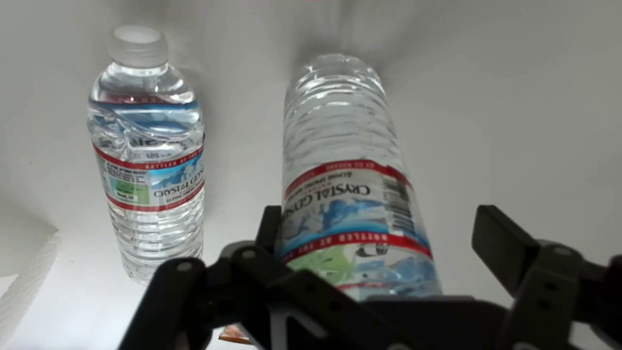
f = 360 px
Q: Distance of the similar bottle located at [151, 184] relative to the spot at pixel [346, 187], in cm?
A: 12.2
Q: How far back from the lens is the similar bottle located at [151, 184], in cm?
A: 20.1
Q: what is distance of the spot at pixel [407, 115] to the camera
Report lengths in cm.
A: 25.8
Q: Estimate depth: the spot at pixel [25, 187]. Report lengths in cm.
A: 30.0
